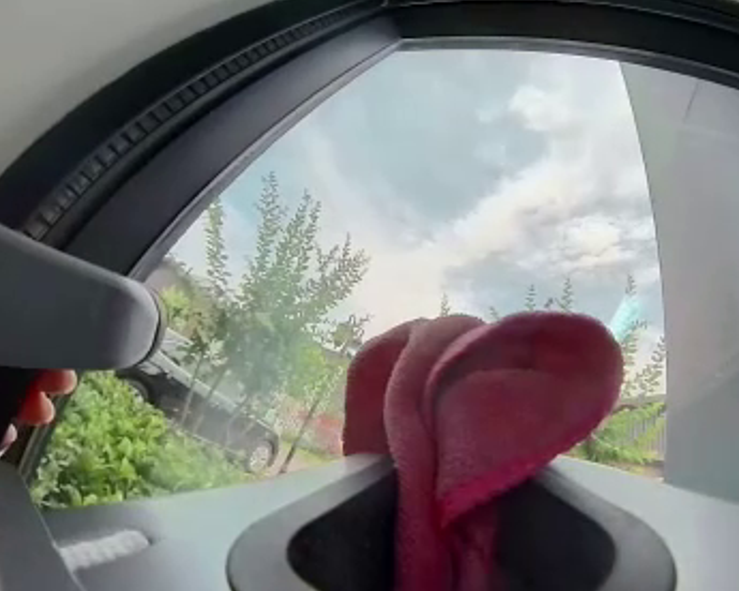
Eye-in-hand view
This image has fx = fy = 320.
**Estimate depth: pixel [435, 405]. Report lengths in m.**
0.088 metres.

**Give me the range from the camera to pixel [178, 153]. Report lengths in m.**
0.271 metres.

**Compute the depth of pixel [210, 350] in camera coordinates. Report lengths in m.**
3.172 metres.

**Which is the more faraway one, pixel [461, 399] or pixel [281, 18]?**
Pixel [281, 18].

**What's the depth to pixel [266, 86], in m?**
0.323 metres.

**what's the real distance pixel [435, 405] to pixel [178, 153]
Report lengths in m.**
0.306 metres.

